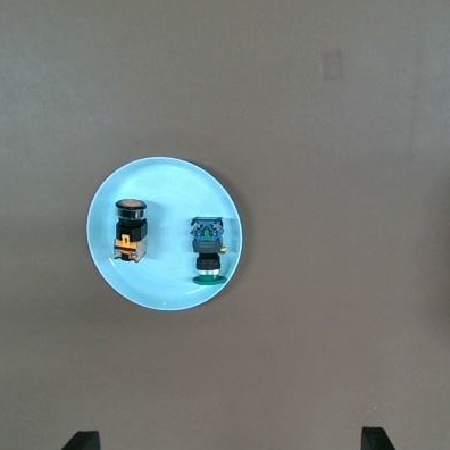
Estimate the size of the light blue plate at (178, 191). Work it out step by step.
Actual size ≈ 18.4 cm
Edge pixels: (88, 233), (241, 233)
Size in pixels = 241 - 88 = 153 px
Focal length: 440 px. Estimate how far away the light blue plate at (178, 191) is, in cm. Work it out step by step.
Distance = focal length · actual size / size in pixels = 440 · 18.4 / 153 = 52.9 cm
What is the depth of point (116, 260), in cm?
54.8
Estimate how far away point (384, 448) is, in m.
0.131
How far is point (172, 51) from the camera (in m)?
0.484
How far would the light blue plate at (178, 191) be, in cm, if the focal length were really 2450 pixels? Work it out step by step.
Distance = focal length · actual size / size in pixels = 2450 · 18.4 / 153 = 294.6 cm
